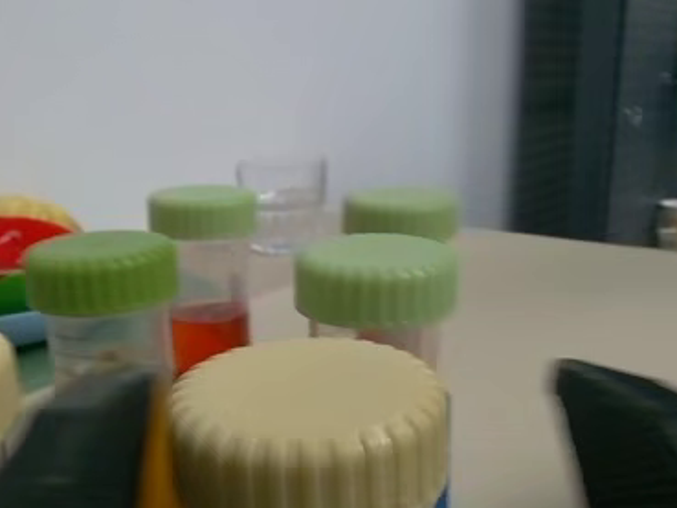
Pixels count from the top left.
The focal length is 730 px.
Operator: will need to grip the green cap near (366, 283), how wide is it
In cm, please.
Robot: ~3.4 cm
